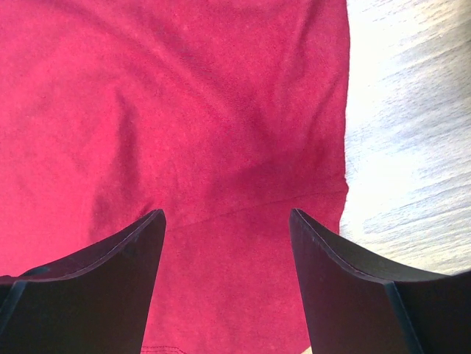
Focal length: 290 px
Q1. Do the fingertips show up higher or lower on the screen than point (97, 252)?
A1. higher

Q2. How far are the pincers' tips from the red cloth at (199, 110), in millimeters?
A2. 81 millimetres

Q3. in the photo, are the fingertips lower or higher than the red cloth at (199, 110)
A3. lower

